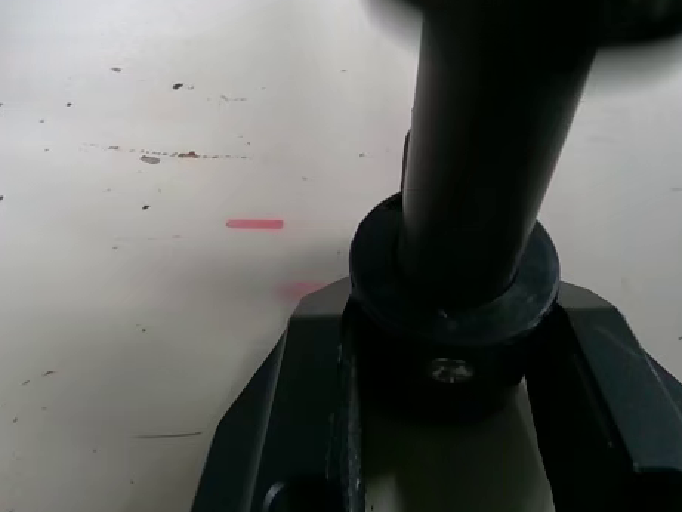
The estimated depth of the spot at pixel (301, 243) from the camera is 4.6 inches.
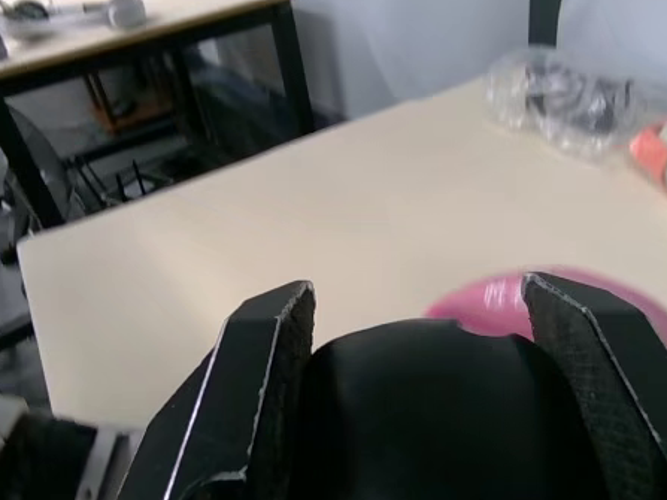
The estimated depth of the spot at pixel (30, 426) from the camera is 12.2 inches.
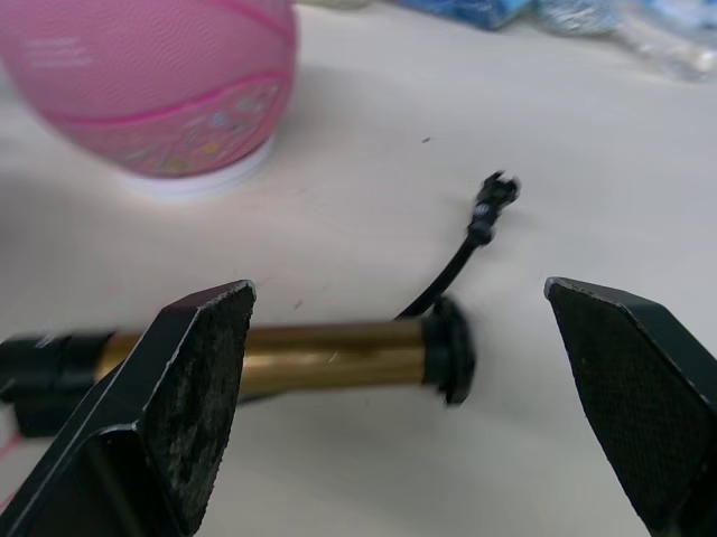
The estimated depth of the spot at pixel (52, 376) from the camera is 6.8 inches.
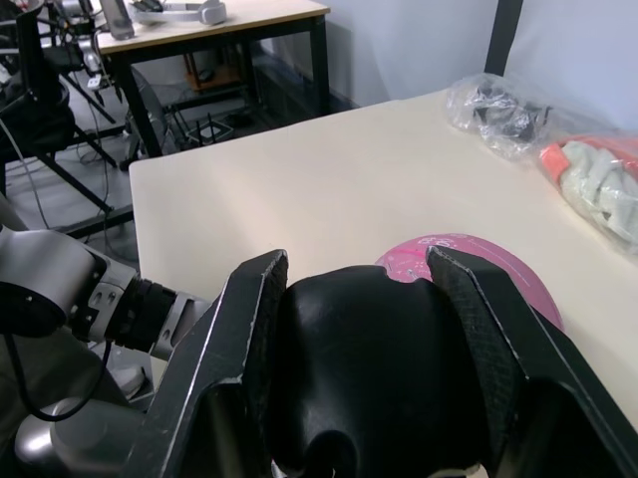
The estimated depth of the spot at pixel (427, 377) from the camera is 2.7 inches.
